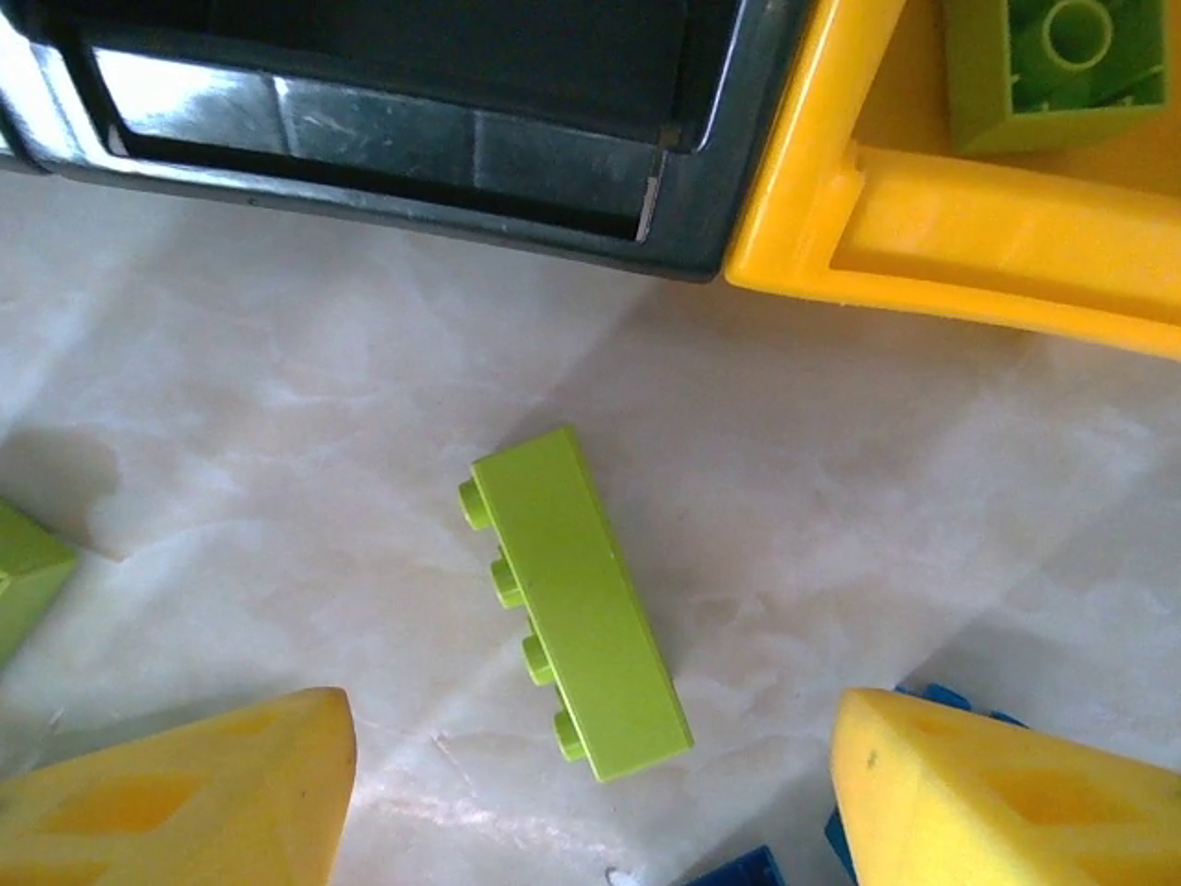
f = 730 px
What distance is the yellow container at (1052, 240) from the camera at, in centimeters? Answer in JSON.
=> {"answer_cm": 11.9}
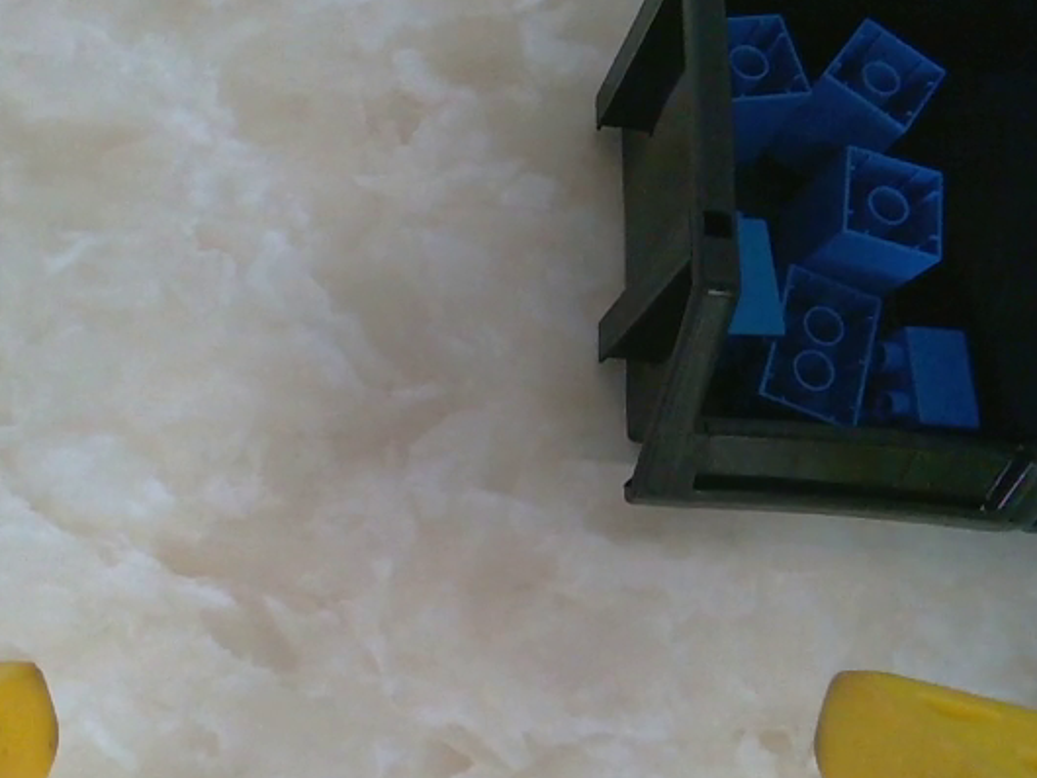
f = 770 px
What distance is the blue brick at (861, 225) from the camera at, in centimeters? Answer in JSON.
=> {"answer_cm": 23.2}
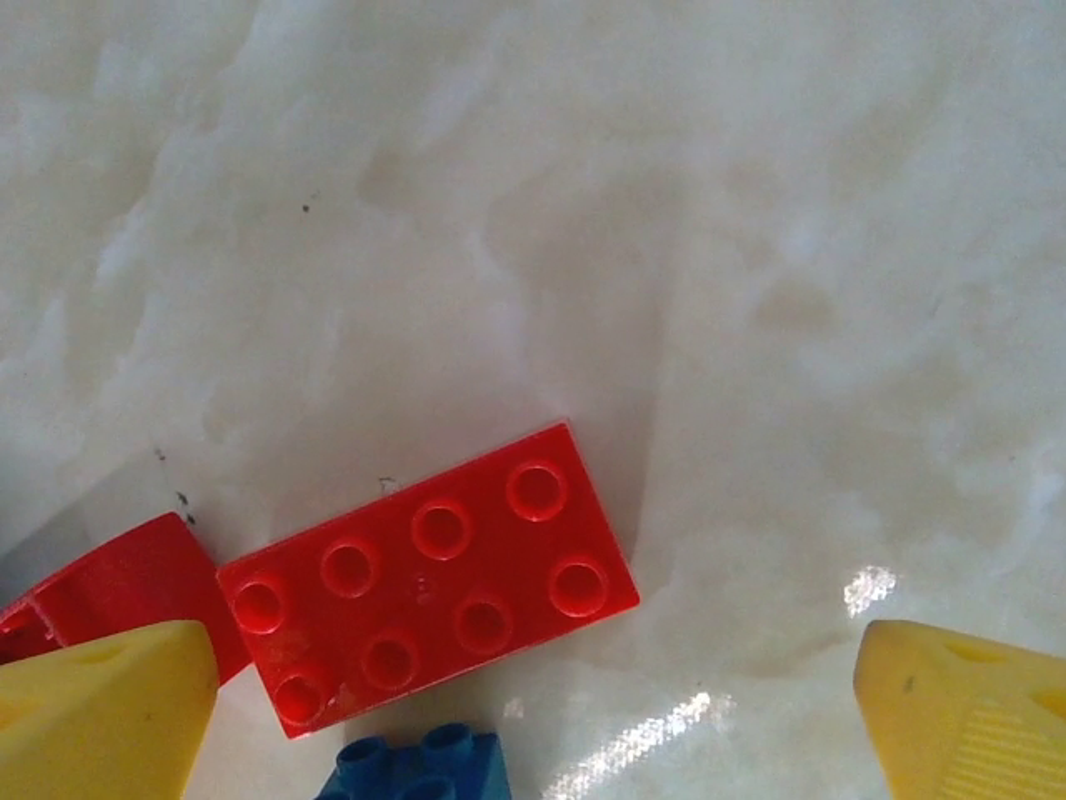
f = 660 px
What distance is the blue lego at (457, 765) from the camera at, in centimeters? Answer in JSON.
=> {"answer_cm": 11.5}
